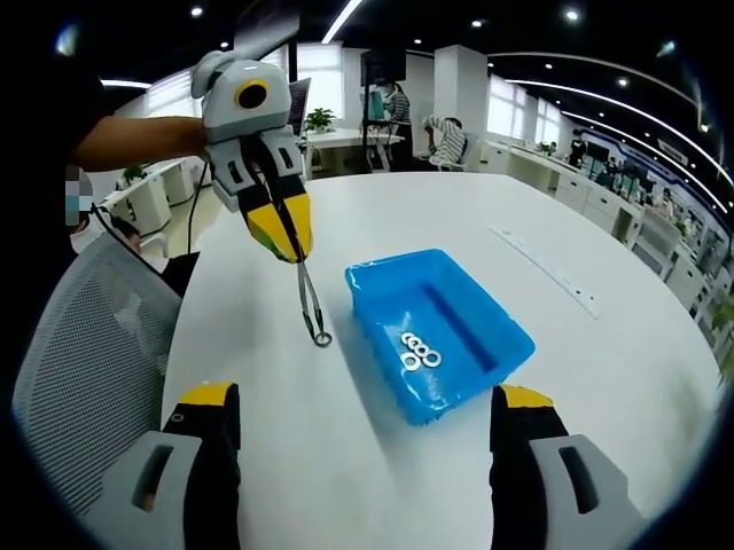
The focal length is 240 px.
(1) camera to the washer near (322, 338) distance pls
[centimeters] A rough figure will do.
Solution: 24 centimeters
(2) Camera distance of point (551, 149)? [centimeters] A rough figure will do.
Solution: 364 centimeters
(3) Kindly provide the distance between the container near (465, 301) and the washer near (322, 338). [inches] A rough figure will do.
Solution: 6 inches
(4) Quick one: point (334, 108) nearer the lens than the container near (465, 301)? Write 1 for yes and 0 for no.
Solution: 0
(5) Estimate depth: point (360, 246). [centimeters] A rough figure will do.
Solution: 39 centimeters
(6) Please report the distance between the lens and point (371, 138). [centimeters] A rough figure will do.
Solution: 186 centimeters
